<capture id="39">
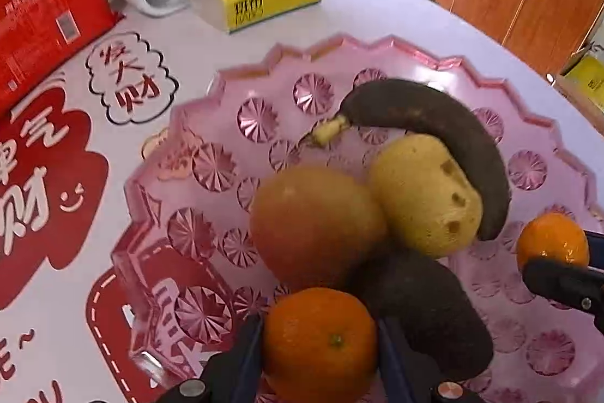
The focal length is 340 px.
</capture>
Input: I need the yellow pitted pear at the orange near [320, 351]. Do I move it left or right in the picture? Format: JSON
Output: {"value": "left"}
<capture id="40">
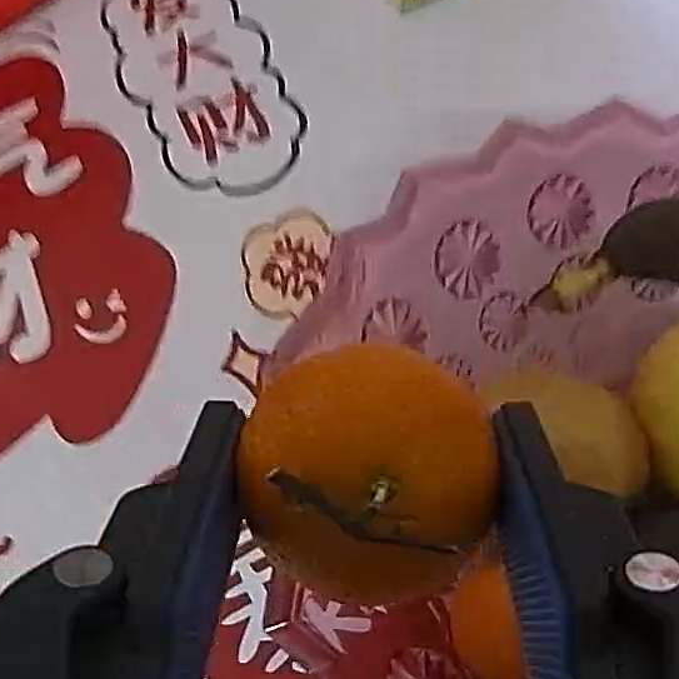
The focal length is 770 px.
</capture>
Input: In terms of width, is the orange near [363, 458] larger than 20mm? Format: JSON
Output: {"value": true}
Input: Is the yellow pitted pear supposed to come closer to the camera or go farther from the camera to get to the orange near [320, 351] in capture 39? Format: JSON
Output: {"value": "closer"}
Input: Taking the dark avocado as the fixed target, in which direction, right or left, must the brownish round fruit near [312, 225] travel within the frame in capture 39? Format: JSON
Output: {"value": "right"}
